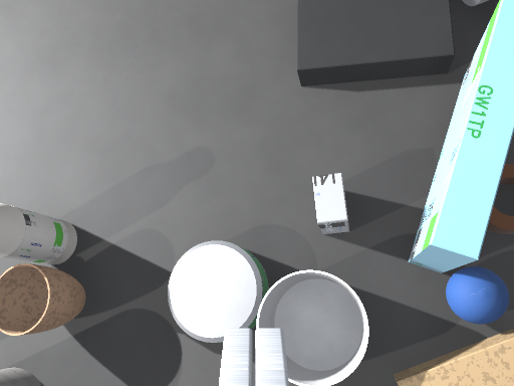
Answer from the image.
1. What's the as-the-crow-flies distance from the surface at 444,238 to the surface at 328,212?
Roughly 10 cm.
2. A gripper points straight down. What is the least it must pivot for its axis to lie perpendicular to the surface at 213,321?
Roughly 0 deg.
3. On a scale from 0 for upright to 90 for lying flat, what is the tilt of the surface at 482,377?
Roughly 90 deg.
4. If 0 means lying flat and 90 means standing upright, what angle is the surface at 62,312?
Roughly 85 deg.
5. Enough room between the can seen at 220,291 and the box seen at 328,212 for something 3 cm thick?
Yes.
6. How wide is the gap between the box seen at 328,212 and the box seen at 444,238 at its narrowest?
Roughly 5 cm.
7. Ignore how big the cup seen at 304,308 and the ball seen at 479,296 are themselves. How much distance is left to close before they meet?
Roughly 6 cm.
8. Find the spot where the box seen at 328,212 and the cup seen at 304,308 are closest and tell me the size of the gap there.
Roughly 4 cm.
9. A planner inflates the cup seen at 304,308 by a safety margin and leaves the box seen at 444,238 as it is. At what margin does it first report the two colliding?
Roughly 5 cm.
